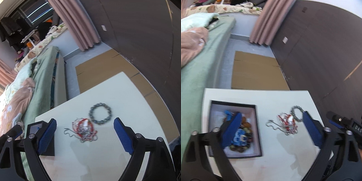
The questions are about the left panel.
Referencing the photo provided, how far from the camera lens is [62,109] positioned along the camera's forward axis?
0.31 metres

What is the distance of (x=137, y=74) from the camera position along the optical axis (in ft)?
2.60

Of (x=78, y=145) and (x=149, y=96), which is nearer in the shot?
(x=78, y=145)

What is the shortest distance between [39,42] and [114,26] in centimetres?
156.7

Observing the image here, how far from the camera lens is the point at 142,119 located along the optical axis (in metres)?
0.18

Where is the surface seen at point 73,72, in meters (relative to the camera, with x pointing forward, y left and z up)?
(1.273, 0.251, 0.268)

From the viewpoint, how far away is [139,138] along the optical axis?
66 mm

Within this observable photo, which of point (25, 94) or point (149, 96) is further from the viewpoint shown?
point (149, 96)

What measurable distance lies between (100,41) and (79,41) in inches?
19.28

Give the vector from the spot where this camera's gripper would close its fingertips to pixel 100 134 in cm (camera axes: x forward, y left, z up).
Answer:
(7.7, -3.4, -7.1)

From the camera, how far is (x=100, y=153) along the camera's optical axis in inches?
6.74

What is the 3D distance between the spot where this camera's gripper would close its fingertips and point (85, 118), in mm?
123

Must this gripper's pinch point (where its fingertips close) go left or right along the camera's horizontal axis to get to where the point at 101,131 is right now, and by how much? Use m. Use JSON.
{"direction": "right", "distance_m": 0.038}

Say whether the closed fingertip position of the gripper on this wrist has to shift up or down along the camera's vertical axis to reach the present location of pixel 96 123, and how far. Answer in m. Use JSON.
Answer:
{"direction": "down", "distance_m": 0.048}

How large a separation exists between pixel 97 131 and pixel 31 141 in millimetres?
184

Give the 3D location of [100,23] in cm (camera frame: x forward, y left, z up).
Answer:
(98.1, -16.7, 100.8)

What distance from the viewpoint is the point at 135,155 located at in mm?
47

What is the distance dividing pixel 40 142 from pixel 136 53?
2.893 feet

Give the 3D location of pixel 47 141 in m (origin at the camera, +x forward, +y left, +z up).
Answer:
(0.075, 0.048, -0.057)

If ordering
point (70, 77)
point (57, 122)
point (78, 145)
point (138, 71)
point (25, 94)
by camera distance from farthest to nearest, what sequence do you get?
point (70, 77)
point (138, 71)
point (25, 94)
point (57, 122)
point (78, 145)

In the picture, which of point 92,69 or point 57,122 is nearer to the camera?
point 57,122

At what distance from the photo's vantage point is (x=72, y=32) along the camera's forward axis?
1.17 m

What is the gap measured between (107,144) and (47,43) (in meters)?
1.76

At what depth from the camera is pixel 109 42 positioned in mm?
1178

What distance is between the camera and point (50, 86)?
66.7 cm

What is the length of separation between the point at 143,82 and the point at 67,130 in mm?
775

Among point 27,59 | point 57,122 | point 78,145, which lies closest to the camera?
point 78,145
